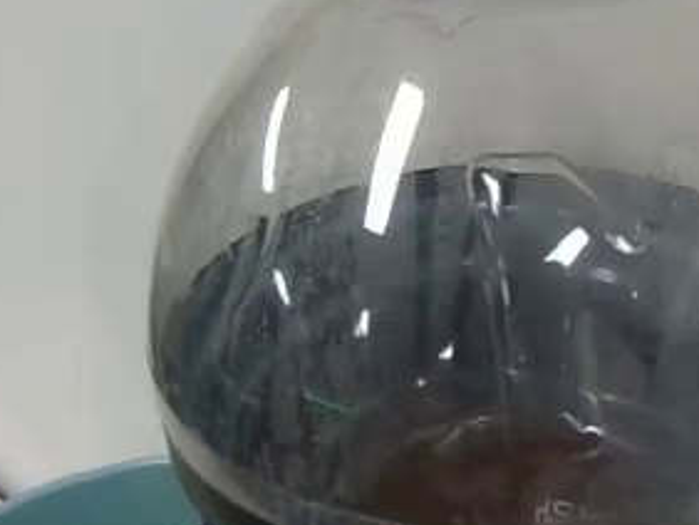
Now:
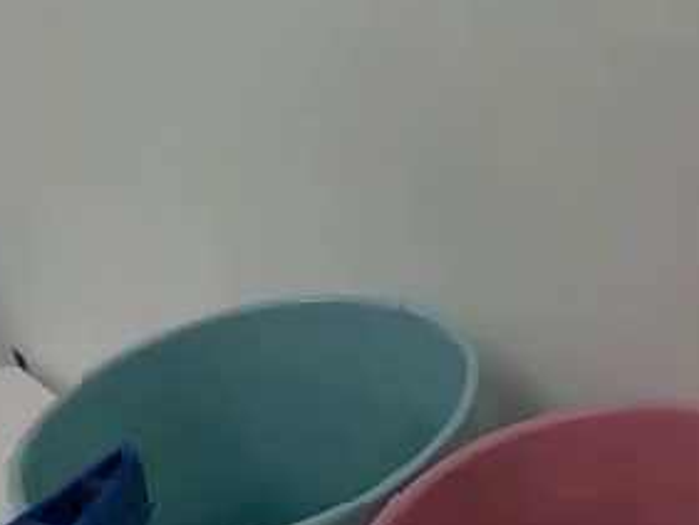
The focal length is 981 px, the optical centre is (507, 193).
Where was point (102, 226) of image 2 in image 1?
out of view
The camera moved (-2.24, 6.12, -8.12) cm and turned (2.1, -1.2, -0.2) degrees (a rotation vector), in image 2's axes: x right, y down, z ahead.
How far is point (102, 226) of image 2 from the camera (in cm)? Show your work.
Match in image 1: out of view, so can't triangulate
Depth ≈ 63.8 cm
